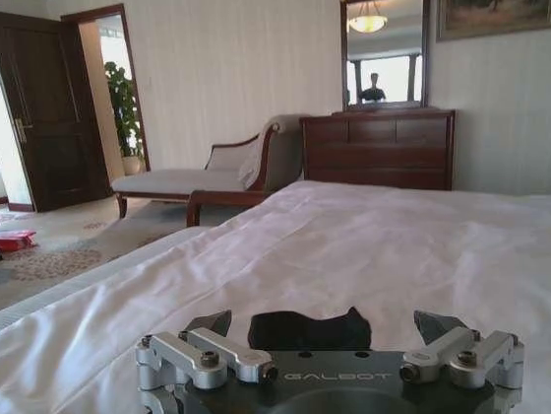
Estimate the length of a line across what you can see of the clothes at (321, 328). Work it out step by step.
Physical span ≈ 13.2 cm
Edge pixels: (249, 330), (371, 328)
Apparent span = sqrt((371 - 249)^2 + (330 - 328)^2) = 122 px
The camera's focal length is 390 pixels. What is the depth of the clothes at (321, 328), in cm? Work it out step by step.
Depth = focal length * physical span / apparent span = 390 * 13.2 / 122 = 42.2 cm
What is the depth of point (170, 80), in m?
3.94
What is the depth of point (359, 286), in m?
0.66
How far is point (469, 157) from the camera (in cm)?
307.6
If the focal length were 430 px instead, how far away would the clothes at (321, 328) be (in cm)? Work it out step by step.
Depth = focal length * physical span / apparent span = 430 * 13.2 / 122 = 46.5 cm
